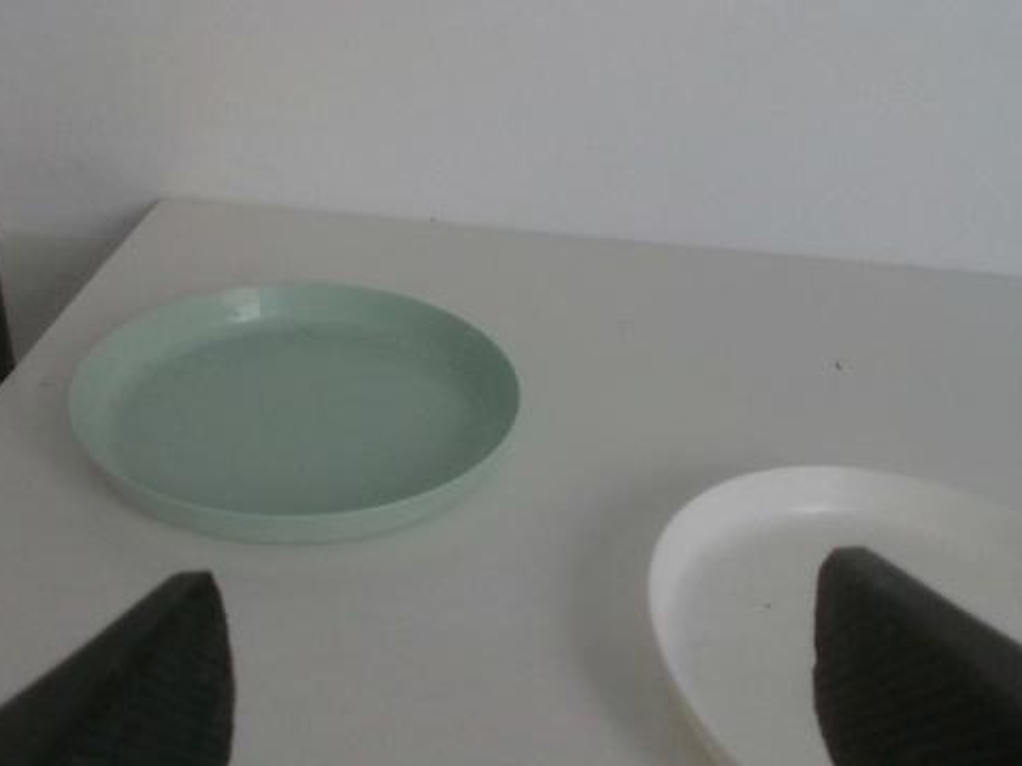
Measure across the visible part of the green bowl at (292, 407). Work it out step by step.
True size ≈ 18.3 cm
Edge pixels: (71, 412), (516, 412)
Size in pixels = 516 - 71 = 445 px
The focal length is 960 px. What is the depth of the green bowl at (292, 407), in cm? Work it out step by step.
Distance from the camera = focal length × true size / size in pixels = 960 × 18.3 / 445 = 39.5 cm
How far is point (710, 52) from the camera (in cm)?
58.2
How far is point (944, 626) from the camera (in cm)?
9.3
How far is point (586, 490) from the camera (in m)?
0.40
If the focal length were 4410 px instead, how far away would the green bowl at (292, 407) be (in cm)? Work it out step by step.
Distance from the camera = focal length × true size / size in pixels = 4410 × 18.3 / 445 = 181.4 cm
